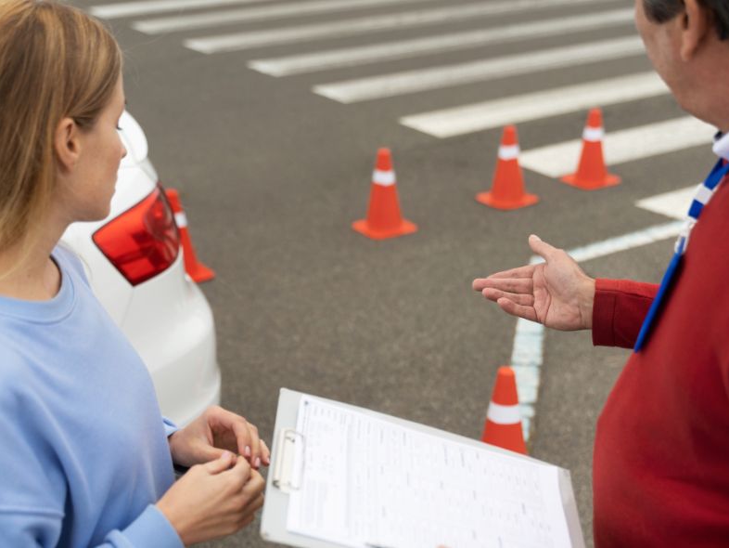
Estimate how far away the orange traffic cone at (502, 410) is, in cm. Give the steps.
Opposite edges: (504, 365), (518, 453)
Actual size ≈ 31.9 cm
Size in pixels = √((518 − 504)² + (453 − 365)²) = 89 px
Focal length ≈ 1150 px
Distance = focal length × actual size ÷ size in pixels = 1150 × 31.9 ÷ 89 = 412.2 cm
